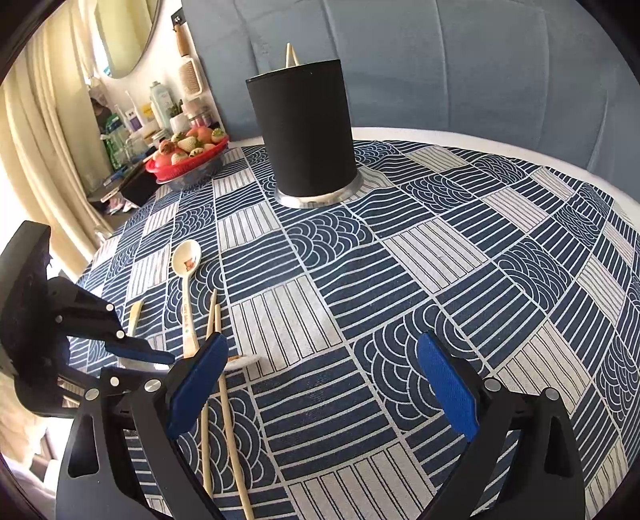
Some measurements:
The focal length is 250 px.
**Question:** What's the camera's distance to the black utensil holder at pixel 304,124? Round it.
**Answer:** ~22cm.

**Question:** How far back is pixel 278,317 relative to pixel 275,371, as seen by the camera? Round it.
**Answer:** ~3cm.

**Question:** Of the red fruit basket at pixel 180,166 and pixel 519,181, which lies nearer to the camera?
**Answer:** Pixel 519,181.

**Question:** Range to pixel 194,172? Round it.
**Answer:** ~38cm.

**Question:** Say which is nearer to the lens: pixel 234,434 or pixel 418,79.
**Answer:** Pixel 234,434.

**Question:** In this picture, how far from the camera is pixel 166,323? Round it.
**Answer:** ~20cm.

